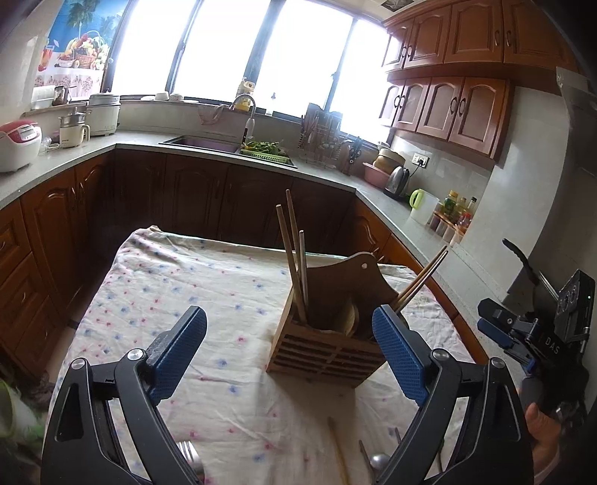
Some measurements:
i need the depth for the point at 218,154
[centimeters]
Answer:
108.1 cm
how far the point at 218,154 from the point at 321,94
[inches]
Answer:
44.0 in
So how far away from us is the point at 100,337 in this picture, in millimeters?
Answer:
228 mm
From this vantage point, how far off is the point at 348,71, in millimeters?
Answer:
1491 mm
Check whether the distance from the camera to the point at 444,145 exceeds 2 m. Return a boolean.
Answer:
false
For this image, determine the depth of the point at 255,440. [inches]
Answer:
7.7 in
